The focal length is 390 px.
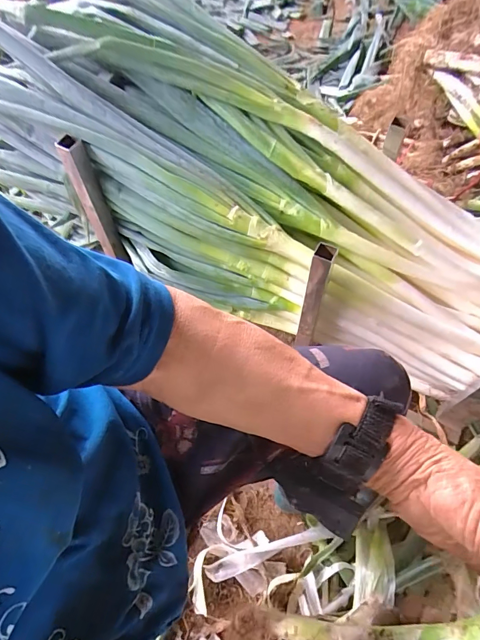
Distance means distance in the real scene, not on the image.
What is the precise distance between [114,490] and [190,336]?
14.9 centimetres

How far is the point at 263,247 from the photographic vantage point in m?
0.54

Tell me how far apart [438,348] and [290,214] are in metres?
0.28

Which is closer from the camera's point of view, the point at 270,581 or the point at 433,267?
the point at 433,267

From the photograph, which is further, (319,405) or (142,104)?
(142,104)

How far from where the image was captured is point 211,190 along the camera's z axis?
532 millimetres

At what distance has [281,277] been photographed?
1.909ft

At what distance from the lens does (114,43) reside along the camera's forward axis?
0.55 metres

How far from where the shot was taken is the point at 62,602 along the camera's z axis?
0.812 ft

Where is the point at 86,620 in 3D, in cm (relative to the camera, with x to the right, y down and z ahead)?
(-11.2, 22.1, 25.8)

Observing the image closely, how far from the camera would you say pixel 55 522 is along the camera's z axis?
217 mm

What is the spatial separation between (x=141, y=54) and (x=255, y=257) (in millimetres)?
296

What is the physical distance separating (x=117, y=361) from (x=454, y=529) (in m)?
0.23

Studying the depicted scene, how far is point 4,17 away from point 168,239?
349 millimetres

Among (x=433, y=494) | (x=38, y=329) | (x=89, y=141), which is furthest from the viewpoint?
(x=89, y=141)

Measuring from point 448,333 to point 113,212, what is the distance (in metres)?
0.52

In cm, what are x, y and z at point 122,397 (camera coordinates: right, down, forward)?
(-11.6, 8.0, 38.0)

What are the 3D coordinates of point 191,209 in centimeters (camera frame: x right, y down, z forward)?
(-6.4, -13.9, 54.2)

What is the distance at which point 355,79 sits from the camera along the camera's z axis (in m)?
1.26

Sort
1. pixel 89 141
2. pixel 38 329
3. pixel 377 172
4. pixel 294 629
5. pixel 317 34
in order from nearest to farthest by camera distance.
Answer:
pixel 38 329 → pixel 294 629 → pixel 89 141 → pixel 377 172 → pixel 317 34

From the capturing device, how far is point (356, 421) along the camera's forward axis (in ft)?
0.88

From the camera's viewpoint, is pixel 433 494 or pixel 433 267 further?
pixel 433 267

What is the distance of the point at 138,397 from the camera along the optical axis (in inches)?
14.89
